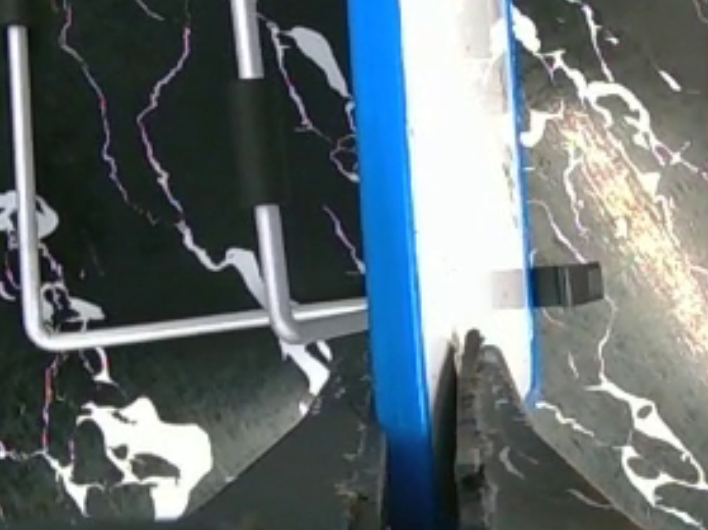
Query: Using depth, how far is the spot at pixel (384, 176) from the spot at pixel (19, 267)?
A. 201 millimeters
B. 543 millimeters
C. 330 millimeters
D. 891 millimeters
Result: A
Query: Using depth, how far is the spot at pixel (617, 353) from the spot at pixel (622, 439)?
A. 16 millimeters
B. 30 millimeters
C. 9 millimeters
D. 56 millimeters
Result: B
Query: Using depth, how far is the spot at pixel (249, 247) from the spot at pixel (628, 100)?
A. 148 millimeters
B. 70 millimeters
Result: A
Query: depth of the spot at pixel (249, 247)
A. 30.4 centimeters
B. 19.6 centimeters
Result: A
